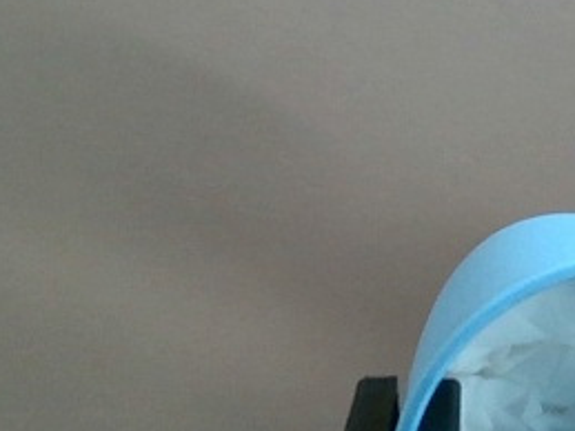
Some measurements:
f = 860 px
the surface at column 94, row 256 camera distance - 37 centimeters
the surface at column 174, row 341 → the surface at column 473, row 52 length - 17 centimeters
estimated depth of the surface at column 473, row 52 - 33 centimeters
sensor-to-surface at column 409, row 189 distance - 35 centimeters
